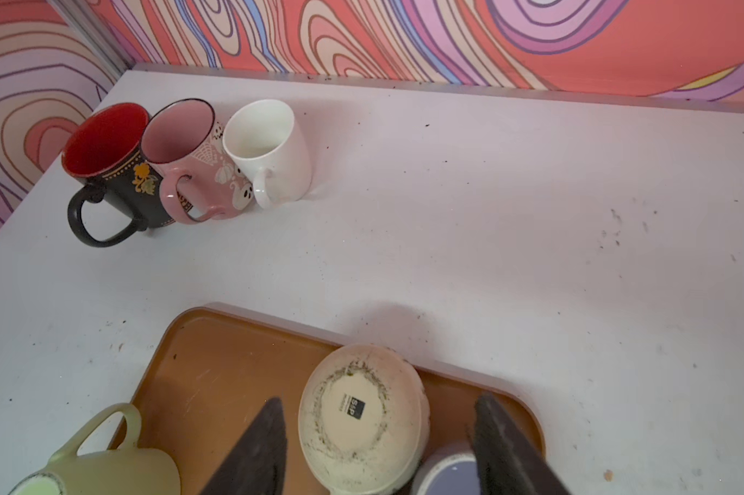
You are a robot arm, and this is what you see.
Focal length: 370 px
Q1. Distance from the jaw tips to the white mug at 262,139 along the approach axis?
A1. 0.355 m

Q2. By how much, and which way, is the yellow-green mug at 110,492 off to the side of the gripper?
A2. Left by 0.203 m

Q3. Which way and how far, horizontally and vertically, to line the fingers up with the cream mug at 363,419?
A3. Left by 0.011 m / down by 0.152 m

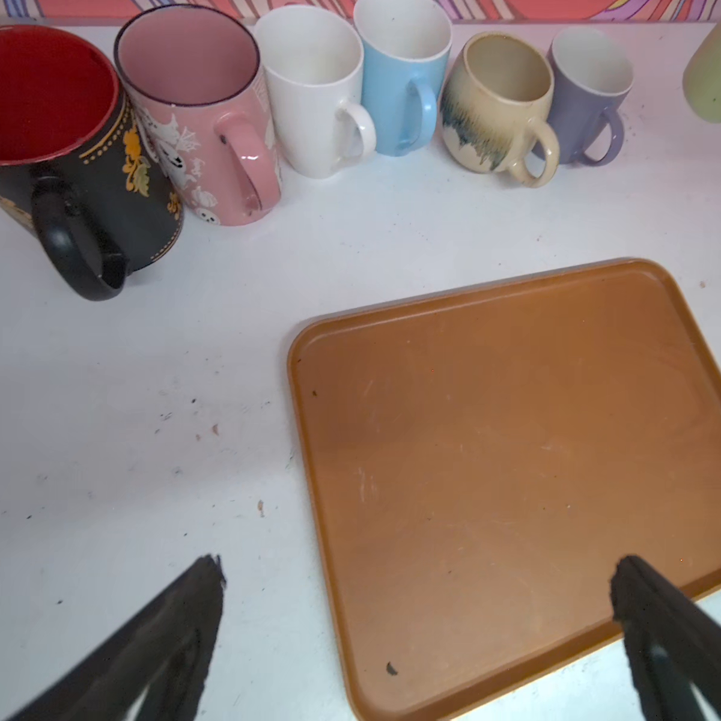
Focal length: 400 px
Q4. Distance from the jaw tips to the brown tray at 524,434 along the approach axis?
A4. 0.206 m

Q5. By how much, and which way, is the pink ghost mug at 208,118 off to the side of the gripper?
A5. Left by 0.130 m

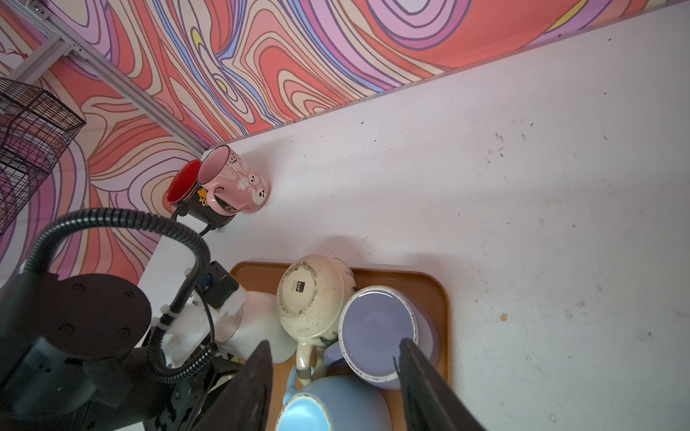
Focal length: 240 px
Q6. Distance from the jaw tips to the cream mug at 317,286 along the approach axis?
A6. 0.146 m

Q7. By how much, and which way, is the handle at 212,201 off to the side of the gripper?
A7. Left by 0.220 m

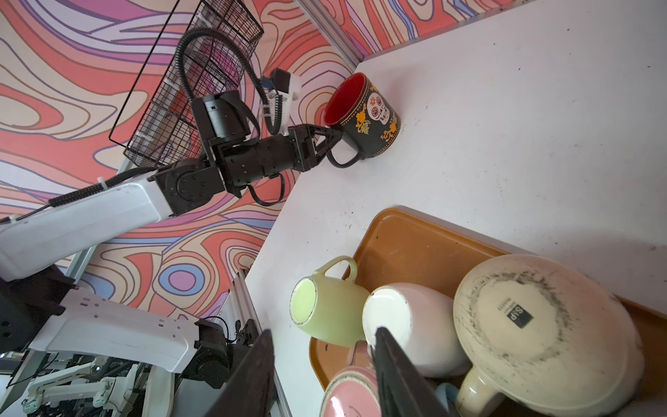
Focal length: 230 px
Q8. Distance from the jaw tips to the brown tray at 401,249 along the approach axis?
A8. 0.223 m

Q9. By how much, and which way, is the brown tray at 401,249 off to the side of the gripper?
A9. Right by 0.116 m

